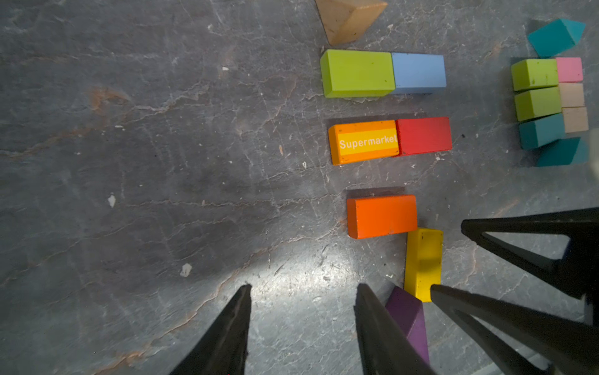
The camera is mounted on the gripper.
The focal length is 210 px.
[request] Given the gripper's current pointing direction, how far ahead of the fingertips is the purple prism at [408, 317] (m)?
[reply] I'd say 0.042 m.
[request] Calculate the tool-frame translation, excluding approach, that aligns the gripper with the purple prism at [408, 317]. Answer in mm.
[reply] It's 86 mm to the right and 80 mm down in the gripper's frame.
